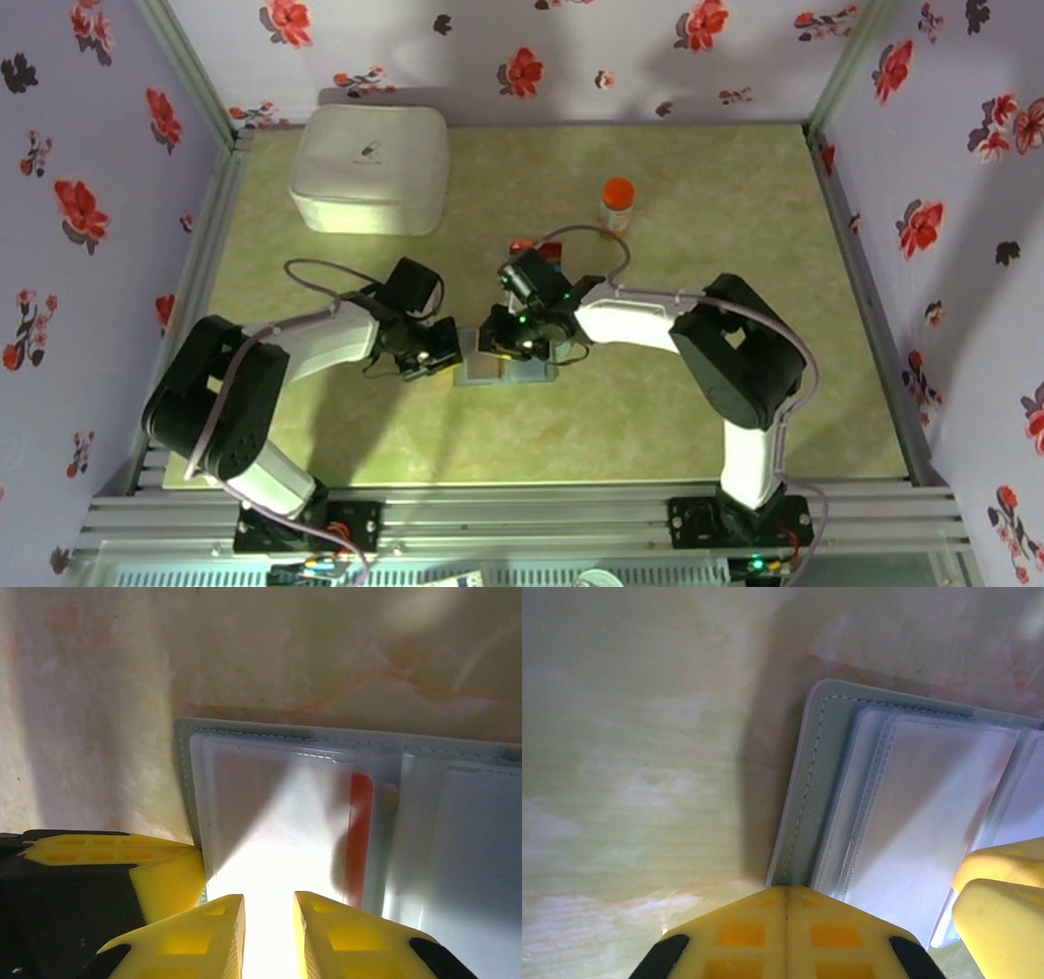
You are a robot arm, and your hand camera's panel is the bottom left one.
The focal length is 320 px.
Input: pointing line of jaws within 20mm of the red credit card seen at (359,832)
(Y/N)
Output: N
